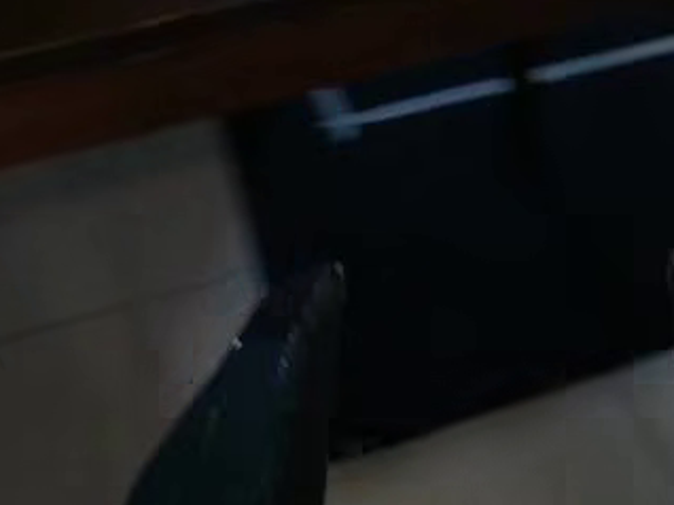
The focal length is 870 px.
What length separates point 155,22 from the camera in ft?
1.374

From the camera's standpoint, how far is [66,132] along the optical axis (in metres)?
0.447

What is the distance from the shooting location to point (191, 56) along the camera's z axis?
0.434 m

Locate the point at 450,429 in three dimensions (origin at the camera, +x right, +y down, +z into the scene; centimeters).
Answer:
(12.8, 19.6, 97.5)

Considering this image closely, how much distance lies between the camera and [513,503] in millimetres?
912

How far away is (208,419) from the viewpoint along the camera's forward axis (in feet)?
0.268

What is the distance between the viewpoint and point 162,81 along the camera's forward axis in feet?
1.442

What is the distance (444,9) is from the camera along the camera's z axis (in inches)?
17.88

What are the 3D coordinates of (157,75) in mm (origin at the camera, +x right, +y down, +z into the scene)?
(-88, -88, 436)

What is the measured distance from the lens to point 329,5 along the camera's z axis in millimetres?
433

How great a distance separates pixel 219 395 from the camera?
8.8 cm
